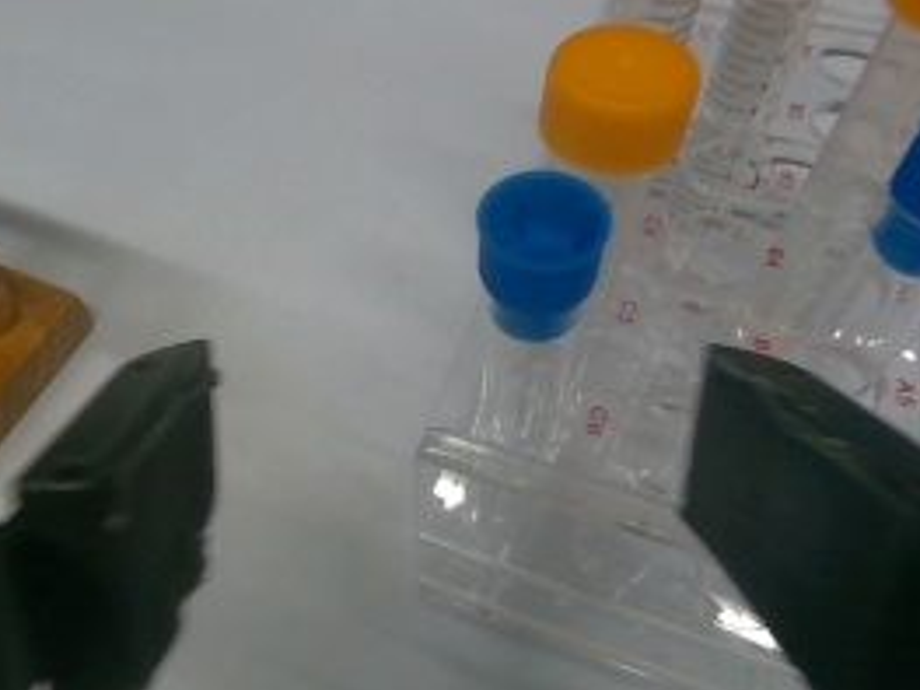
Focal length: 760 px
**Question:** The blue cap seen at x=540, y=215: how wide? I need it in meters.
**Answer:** Approx. 0.014 meters.

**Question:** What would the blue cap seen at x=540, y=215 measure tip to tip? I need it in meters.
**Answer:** Approx. 0.022 meters.

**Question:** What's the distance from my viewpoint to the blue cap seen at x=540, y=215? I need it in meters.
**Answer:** Approx. 0.095 meters.

